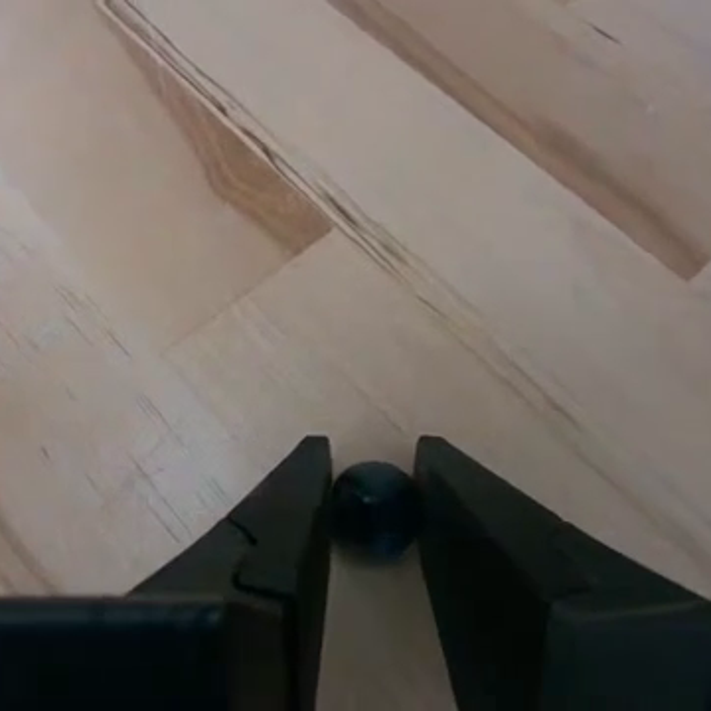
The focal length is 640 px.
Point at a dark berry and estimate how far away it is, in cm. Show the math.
Location: (376, 506)
Edge pixels: (376, 463), (376, 561)
Size in pixels = 561 - 463 = 98 px
Real size: about 1.5 cm
Depth = focal length * real size / size in pixels = 640 * 1.5 / 98 = 9.8 cm
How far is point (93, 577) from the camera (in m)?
0.096
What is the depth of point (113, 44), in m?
0.139
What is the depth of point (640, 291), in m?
0.119
